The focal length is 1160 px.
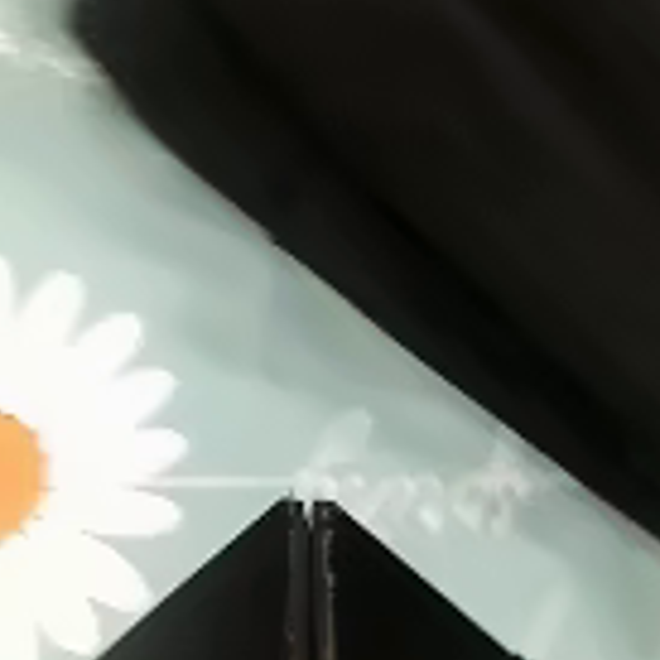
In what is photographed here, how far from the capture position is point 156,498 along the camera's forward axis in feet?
1.084

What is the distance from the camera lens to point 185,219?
330 millimetres

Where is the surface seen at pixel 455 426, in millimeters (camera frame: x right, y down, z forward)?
(42, 32, 384)

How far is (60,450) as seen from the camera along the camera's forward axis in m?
0.315

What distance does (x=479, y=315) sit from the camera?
0.386 m

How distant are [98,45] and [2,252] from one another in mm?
62

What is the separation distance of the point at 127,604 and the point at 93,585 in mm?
12

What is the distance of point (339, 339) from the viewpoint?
358 millimetres

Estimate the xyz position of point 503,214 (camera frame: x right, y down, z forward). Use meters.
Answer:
(0.057, -0.038, 0.379)

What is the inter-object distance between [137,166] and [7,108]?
3.8 centimetres

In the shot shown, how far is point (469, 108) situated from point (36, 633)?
0.206 m

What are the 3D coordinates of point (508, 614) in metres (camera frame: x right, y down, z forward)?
(0.062, 0.099, 0.401)

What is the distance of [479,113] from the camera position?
373mm

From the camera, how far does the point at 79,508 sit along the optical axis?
12.56 inches

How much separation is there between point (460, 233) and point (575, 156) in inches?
2.16

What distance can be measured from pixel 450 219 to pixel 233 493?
0.111m

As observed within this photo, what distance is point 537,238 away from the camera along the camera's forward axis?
1.270ft

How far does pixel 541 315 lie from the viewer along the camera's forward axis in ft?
1.289
